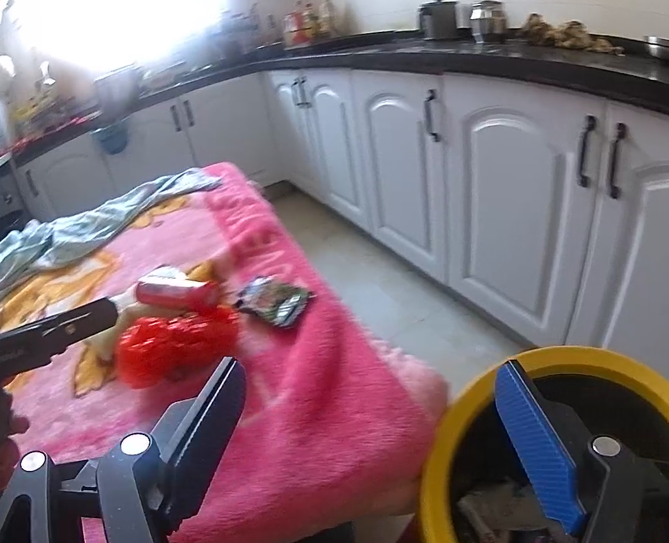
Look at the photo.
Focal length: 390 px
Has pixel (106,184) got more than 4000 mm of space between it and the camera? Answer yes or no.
no
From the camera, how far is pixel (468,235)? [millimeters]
~920 mm
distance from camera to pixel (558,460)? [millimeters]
~69 mm
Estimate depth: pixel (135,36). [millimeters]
~1717 mm
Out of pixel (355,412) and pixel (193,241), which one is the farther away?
pixel (193,241)
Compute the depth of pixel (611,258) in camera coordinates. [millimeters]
~563 mm
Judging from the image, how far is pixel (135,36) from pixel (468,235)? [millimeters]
~2084 mm
